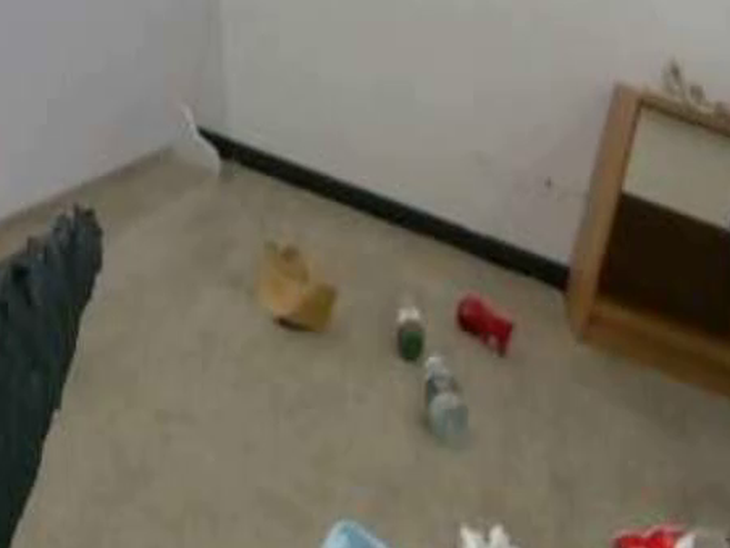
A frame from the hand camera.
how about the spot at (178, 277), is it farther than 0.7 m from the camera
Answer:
Yes
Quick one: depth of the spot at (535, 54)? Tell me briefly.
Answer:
That's 1.98 m.
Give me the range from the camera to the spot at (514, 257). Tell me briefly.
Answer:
Around 2.06 m.
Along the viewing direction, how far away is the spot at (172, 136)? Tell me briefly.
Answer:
Around 2.04 m.
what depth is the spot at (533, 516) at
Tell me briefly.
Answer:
It's about 1.11 m away.
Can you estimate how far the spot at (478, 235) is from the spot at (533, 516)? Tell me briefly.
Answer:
The distance is about 1.02 m.
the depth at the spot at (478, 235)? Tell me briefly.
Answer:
The depth is 2.08 m.
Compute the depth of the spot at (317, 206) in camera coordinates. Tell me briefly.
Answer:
Around 2.04 m.
